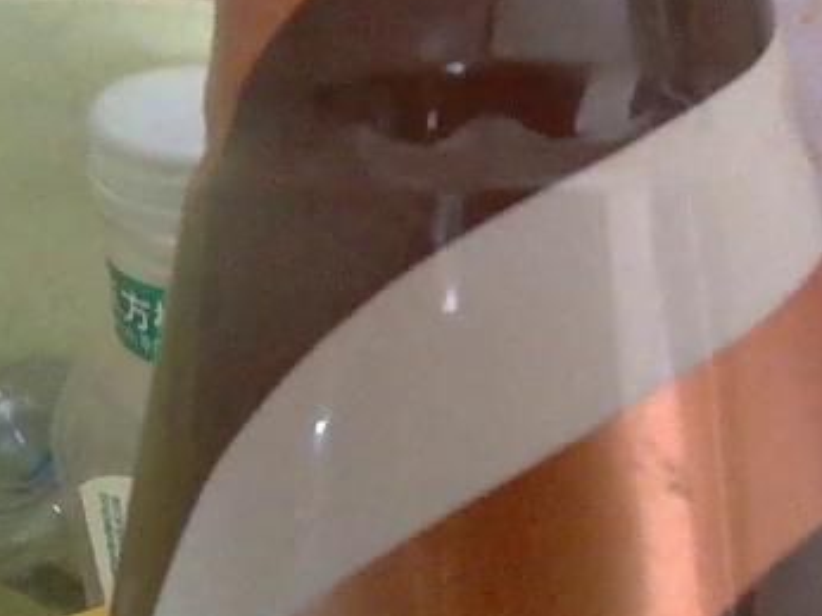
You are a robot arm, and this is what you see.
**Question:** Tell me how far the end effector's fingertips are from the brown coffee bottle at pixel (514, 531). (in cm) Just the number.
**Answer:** 4.4

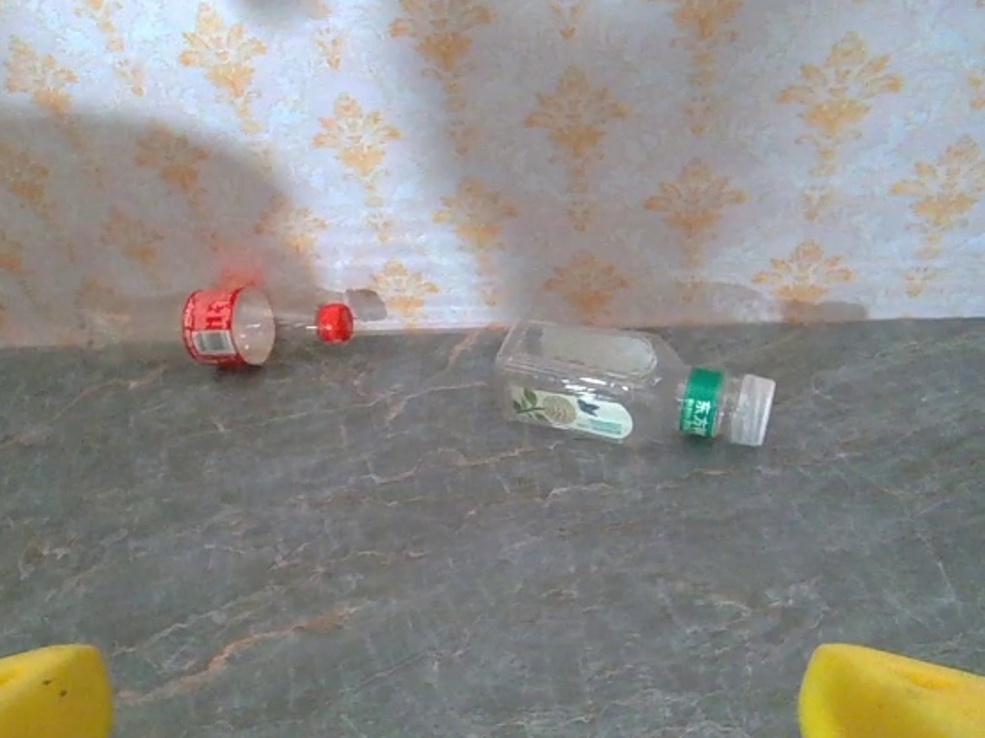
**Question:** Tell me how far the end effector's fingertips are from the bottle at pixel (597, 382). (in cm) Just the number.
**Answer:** 32.9

